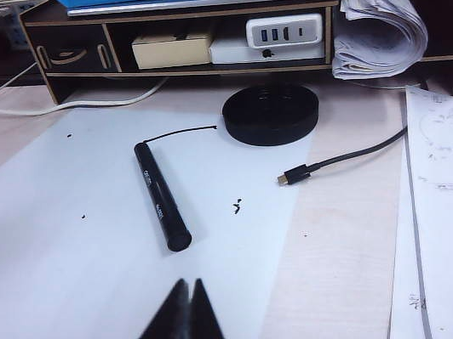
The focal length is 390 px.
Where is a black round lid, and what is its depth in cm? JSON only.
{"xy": [266, 115], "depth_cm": 39.4}
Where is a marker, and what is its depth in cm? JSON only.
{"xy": [177, 234], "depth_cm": 27.7}
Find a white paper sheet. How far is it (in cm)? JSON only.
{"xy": [62, 256], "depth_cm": 29.4}
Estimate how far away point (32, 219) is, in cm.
33.3
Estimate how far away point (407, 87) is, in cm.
41.7
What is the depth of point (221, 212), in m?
0.307
